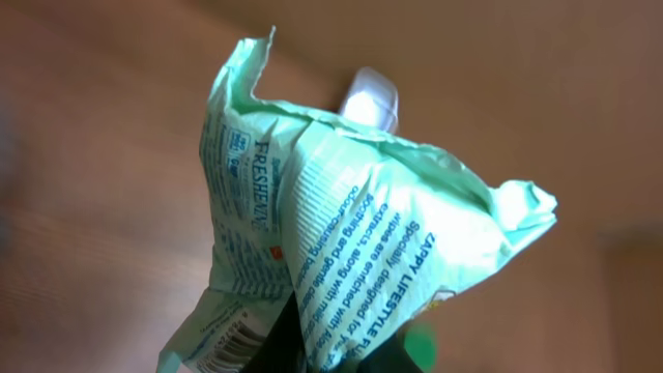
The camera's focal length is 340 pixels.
- depth from camera for pixel x=130, y=63
- 0.47 meters
- What's the distance to pixel x=219, y=39 from the camera position?
- 0.56 meters
- Answer this for the image: pixel x=464, y=355 closer to the camera than pixel x=310, y=210?
- No
- What's the length of the vector from pixel x=310, y=210 to pixel x=130, y=63?
- 0.53 meters
- How far off is pixel x=32, y=293 from whoever took this picture?
- 0.35 meters
